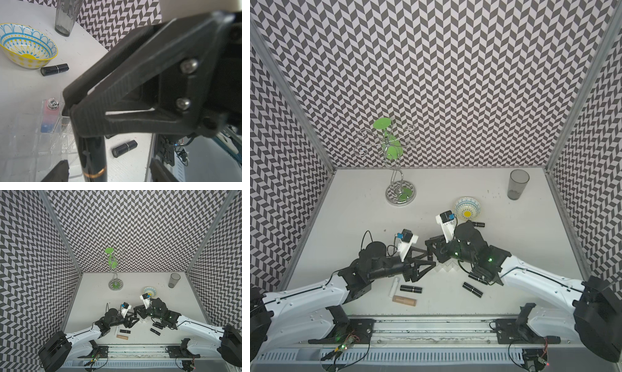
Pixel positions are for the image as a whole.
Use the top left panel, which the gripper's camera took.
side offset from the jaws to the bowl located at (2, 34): 22 centimetres left.
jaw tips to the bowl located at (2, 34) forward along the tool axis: 22 centimetres.
